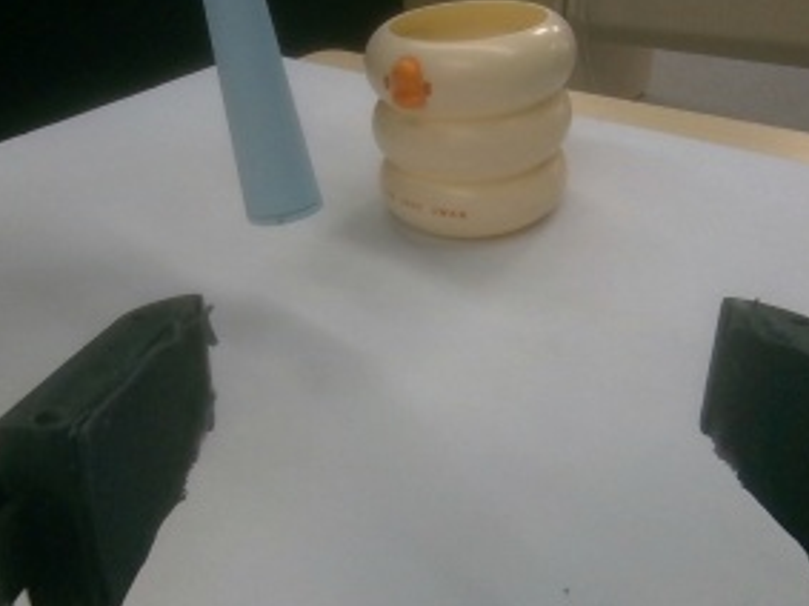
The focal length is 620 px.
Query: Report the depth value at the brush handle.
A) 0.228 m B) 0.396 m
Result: A
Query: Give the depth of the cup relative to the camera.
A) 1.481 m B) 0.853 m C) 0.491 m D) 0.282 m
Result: D
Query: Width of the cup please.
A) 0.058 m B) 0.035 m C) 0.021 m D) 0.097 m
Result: D
